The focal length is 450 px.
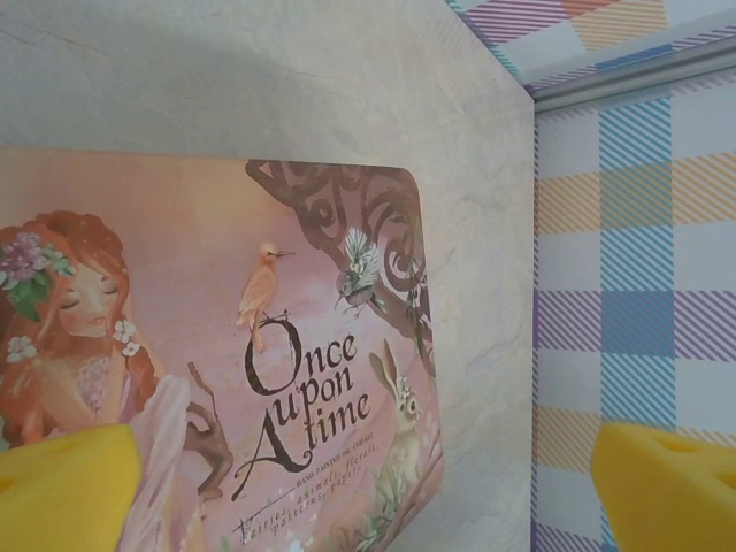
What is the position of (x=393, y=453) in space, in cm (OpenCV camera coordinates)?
(1.6, 8.4, 21.6)

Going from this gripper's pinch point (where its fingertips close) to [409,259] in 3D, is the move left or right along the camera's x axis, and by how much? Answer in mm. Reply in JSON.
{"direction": "right", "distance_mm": 24}

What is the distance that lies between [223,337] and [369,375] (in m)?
0.079

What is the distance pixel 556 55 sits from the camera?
0.595 metres

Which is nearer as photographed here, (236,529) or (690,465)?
(690,465)

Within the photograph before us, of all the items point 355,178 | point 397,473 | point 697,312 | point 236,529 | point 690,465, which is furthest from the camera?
point 697,312

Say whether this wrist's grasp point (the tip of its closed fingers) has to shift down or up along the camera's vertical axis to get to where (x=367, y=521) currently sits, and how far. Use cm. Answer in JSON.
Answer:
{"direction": "down", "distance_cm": 7.3}

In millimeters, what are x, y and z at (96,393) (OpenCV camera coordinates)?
(-68, 30, 114)

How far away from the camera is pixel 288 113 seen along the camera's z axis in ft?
0.922

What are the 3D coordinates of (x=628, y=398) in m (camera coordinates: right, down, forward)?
(0.369, 0.167, 0.618)

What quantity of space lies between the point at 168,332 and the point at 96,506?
0.183 ft

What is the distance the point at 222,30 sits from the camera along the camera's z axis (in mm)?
245

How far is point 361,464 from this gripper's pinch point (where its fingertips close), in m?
0.114

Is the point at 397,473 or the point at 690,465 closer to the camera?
the point at 690,465

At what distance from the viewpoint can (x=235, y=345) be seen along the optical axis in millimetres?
147

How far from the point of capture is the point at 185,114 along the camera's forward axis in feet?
0.745

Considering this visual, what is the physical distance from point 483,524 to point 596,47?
0.602 m

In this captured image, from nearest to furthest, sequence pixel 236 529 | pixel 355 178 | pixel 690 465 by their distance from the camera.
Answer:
pixel 690 465
pixel 236 529
pixel 355 178

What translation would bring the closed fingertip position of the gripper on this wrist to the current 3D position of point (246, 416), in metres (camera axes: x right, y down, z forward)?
(-0.039, 0.011, 0.058)

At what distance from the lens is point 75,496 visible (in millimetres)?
74

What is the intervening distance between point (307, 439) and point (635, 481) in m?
0.118

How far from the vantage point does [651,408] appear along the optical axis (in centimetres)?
60.1

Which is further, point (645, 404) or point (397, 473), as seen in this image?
point (645, 404)

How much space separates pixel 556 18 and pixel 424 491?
1.753 ft

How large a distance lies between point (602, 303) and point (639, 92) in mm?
299

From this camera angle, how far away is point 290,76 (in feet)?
0.929

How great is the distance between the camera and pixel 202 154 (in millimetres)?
234
